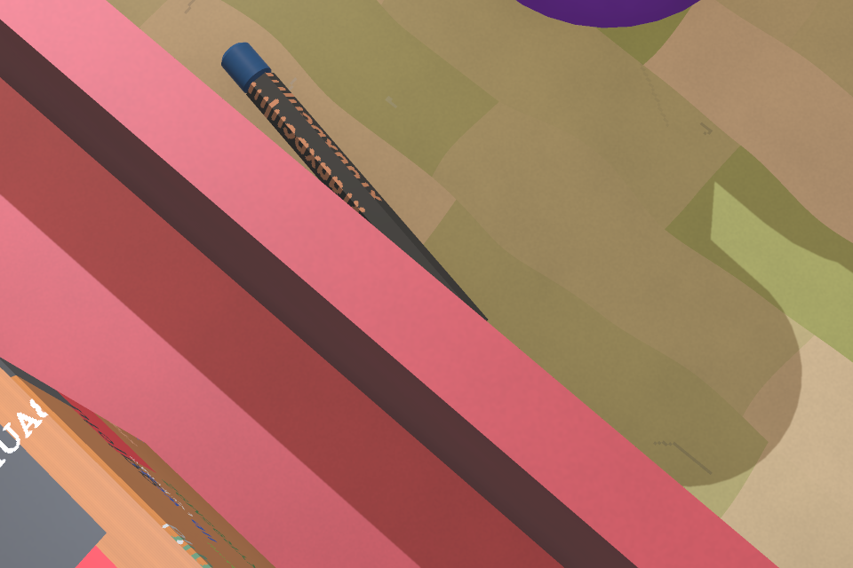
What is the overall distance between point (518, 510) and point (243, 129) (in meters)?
0.095

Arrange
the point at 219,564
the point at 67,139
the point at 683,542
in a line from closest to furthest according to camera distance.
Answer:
the point at 683,542 < the point at 219,564 < the point at 67,139

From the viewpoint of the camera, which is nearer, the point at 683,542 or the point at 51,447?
the point at 683,542

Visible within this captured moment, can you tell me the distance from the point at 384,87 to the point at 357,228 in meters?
0.136

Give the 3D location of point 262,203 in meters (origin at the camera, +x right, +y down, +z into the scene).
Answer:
(-0.021, -0.010, 0.161)

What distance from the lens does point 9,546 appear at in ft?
0.647

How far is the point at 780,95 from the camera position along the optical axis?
11.40 inches

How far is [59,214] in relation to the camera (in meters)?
0.282

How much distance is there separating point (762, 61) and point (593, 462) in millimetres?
167

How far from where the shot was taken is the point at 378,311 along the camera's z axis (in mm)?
158

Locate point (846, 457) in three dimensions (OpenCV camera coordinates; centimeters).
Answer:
(9.3, 3.8, 27.2)

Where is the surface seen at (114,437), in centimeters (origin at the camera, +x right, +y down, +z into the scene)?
(-6.0, 3.0, 23.7)

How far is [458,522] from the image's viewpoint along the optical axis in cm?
26.7

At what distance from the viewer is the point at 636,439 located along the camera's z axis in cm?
27.3

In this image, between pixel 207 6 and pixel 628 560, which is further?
pixel 207 6

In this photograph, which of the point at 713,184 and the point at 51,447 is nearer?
the point at 51,447

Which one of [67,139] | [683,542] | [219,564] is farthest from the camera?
[67,139]

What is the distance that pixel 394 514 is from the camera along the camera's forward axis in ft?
0.877

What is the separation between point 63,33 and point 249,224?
37 mm

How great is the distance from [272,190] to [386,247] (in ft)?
0.055

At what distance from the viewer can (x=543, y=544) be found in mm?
251

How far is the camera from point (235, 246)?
0.193m

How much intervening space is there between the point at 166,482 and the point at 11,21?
0.341ft
